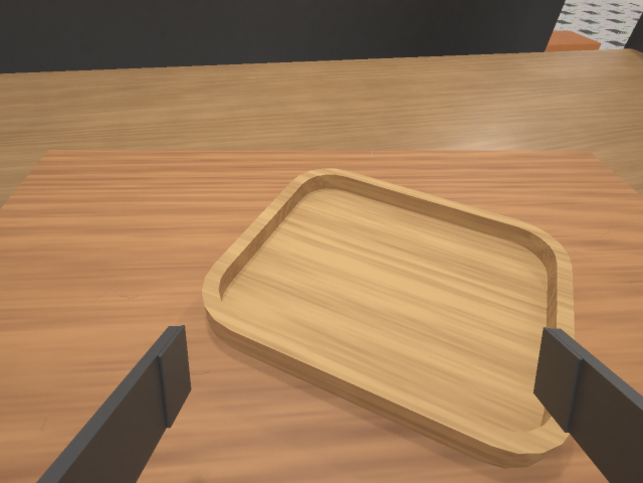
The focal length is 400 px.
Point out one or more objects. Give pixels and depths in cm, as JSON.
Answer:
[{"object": "tray", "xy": [401, 309], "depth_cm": 19.2}]

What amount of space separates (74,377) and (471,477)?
0.517 feet

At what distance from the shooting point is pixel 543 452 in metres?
0.136

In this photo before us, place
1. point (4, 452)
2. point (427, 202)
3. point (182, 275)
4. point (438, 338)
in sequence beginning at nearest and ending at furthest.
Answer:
point (4, 452), point (438, 338), point (182, 275), point (427, 202)

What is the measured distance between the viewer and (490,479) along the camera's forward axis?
141mm

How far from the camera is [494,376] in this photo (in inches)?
6.61

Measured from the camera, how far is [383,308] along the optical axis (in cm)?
19.2

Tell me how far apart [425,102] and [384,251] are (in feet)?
0.744

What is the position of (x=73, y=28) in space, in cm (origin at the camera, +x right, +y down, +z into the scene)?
(-32.2, -27.6, 51.4)

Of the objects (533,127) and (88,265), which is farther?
(533,127)

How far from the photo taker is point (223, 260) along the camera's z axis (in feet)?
0.637

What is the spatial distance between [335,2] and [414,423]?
1.967ft

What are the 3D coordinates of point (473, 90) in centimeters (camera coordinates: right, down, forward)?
(16.0, -15.9, 41.6)

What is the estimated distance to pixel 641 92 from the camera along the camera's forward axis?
439 millimetres

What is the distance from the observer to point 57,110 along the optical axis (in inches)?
13.07

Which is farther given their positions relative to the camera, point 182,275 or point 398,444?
point 182,275

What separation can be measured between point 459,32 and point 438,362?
65.9 centimetres

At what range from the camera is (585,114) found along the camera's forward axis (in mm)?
386
